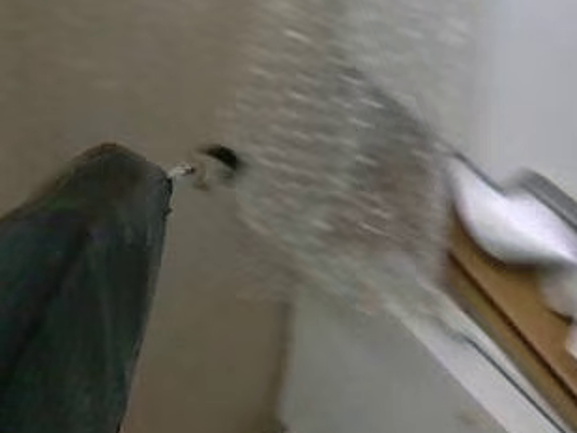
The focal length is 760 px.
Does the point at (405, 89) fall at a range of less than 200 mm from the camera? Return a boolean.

false

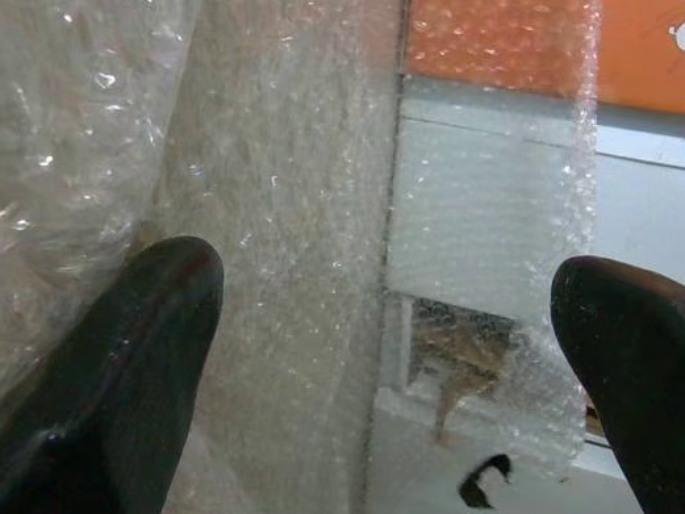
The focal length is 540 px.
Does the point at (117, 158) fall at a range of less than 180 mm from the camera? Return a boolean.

true

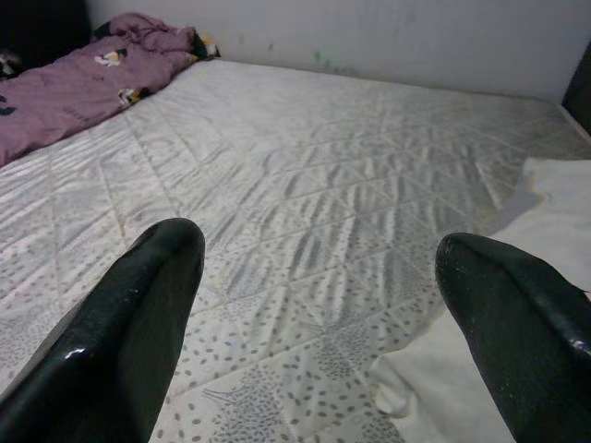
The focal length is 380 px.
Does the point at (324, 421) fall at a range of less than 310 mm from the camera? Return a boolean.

false

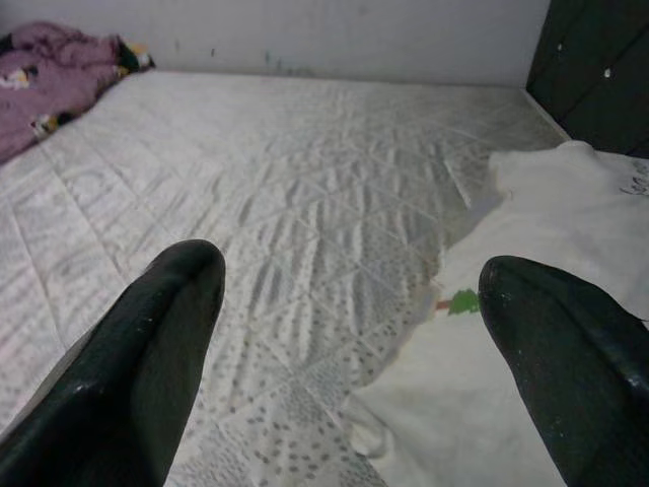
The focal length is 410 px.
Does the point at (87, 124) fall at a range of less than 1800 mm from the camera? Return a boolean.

true

